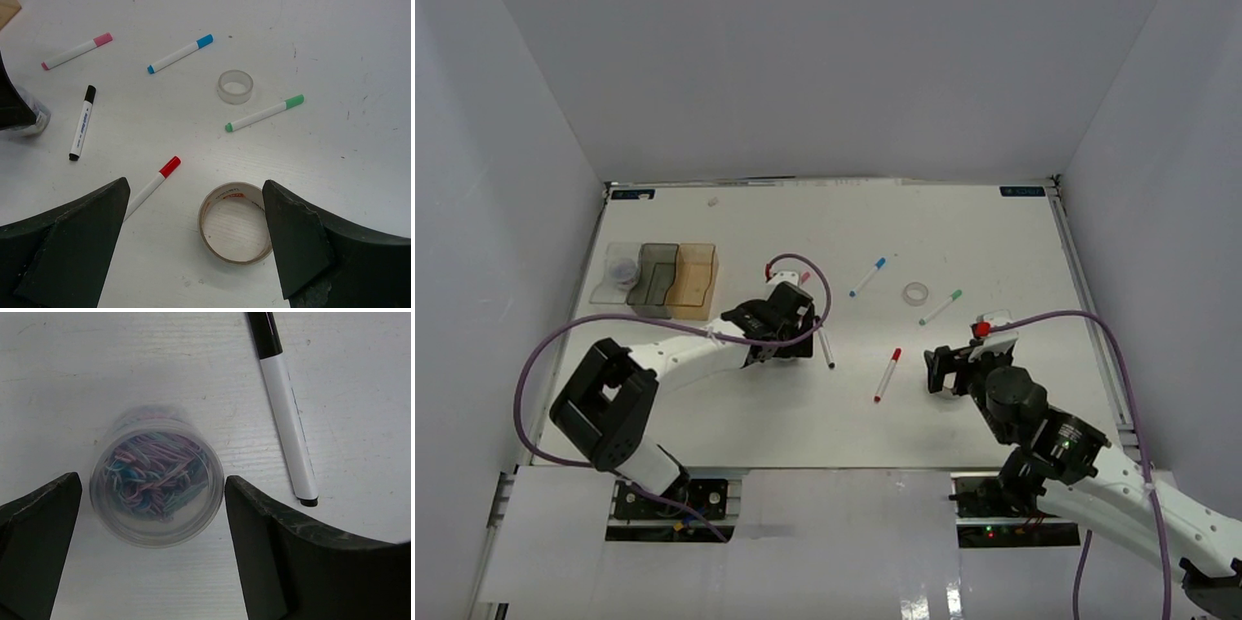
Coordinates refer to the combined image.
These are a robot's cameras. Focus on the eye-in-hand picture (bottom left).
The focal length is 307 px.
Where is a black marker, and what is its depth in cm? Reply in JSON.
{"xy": [285, 405], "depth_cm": 17.3}
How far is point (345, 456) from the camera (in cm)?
18.5
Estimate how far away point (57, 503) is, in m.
0.121
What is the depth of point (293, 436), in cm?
17.7
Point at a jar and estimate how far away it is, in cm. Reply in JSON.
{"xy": [157, 488], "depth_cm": 14.7}
